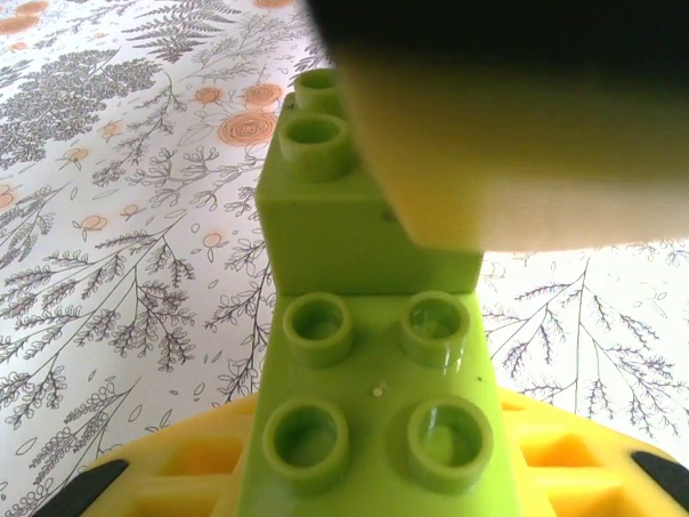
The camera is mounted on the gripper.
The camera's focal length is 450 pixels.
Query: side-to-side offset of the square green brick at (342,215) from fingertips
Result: left 0.5 cm
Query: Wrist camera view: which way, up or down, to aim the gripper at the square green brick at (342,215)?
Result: up
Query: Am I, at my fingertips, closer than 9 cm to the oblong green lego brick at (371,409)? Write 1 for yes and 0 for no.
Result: 1
